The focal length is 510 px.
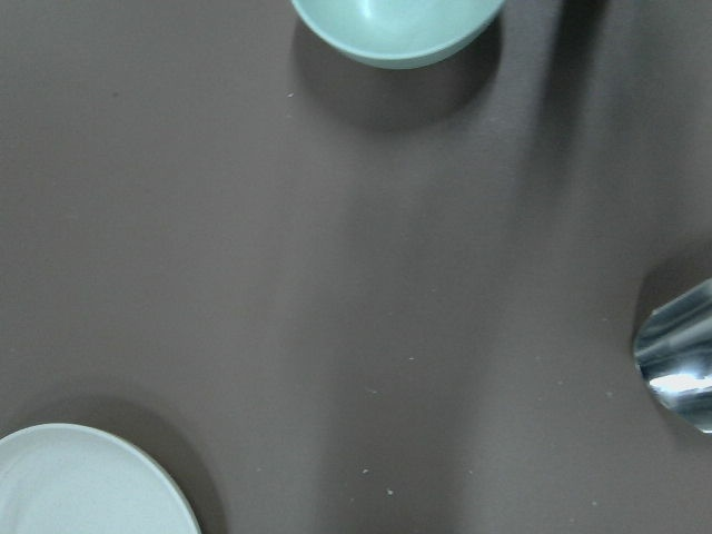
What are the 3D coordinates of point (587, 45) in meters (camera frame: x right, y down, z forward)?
(0.138, -0.132, 0.308)

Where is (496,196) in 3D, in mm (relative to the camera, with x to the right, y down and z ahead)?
(85, -42, 314)

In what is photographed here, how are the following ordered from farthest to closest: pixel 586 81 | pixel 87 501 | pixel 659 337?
1. pixel 87 501
2. pixel 586 81
3. pixel 659 337

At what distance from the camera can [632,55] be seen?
0.30 metres

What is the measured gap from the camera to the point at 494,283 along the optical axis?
1.023 feet

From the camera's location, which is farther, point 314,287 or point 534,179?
point 314,287

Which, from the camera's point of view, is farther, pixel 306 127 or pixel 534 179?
pixel 306 127

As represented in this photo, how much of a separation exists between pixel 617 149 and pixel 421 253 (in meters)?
0.13

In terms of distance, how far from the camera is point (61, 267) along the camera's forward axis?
1.212 feet

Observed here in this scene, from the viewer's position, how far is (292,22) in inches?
13.58

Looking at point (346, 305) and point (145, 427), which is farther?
point (145, 427)

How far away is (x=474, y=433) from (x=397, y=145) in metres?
0.18

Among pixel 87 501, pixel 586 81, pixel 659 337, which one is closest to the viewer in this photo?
pixel 659 337

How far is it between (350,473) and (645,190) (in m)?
0.24

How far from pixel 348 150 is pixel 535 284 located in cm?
14.3

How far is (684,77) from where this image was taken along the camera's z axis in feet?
0.97

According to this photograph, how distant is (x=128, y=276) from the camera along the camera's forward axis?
1.177 feet

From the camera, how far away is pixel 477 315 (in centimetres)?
31.3

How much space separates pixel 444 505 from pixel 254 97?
0.29 meters

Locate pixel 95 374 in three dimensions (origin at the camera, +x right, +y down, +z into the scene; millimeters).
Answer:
(-184, 76, 360)

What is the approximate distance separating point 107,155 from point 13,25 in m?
0.14

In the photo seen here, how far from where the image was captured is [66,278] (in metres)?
0.37

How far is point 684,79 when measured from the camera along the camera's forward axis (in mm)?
297
